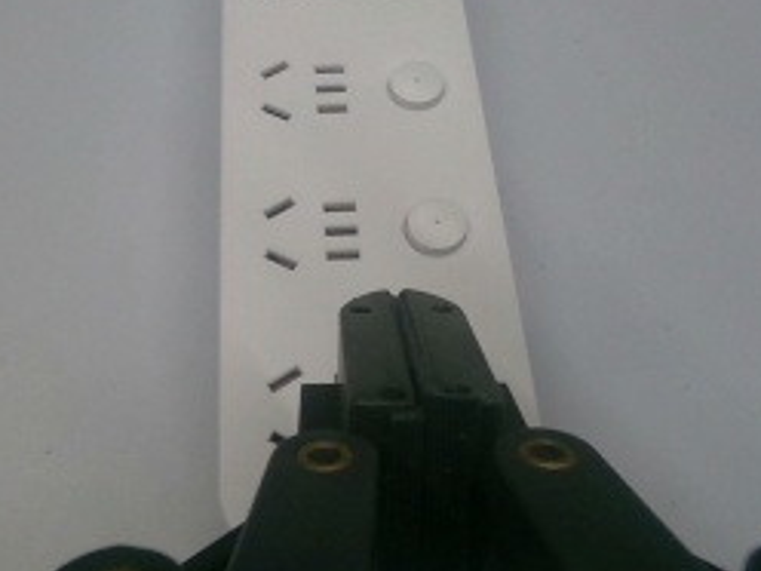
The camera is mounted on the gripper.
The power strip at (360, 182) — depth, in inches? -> 6.3 in
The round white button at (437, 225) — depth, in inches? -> 6.1 in
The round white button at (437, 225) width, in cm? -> 1.4 cm
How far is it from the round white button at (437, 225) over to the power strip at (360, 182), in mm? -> 21 mm
